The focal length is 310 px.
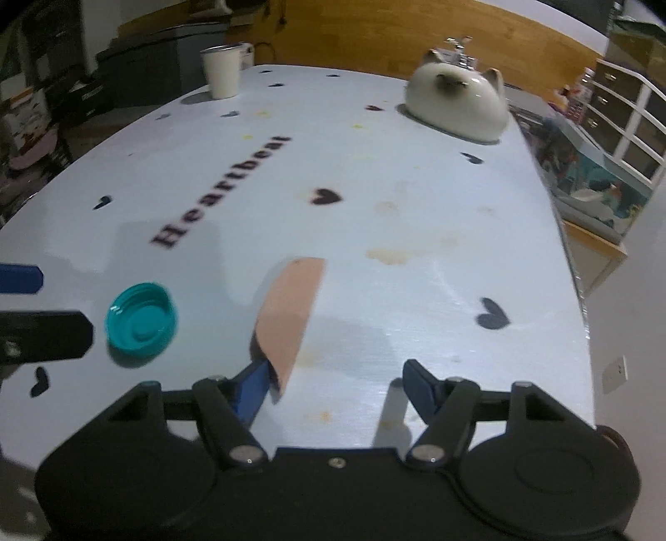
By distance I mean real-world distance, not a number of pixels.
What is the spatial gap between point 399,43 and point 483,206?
1.182 metres

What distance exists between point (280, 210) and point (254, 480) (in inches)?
9.36

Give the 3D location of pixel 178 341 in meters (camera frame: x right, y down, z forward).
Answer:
(-0.100, 0.033, 0.172)

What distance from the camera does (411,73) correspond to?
1.070m

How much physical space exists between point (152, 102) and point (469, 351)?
65.83 inches

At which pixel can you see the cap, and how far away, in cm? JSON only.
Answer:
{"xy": [141, 321], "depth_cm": 17.3}

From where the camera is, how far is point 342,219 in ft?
0.837

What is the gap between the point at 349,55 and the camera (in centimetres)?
108.7

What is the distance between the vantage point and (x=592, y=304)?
33.17 inches

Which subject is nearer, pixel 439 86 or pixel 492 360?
pixel 492 360

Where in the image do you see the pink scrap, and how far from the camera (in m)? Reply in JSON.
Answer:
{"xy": [289, 316], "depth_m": 0.180}

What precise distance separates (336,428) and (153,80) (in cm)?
163.6

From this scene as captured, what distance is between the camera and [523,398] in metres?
0.074

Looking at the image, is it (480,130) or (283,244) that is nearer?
(283,244)

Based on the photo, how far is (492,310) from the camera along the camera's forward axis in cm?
20.3

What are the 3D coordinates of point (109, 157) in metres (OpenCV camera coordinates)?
(-0.347, -0.198, 0.338)

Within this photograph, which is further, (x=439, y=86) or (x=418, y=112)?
(x=418, y=112)

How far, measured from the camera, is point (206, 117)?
41.3 centimetres

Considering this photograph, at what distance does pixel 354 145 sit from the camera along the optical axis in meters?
0.354
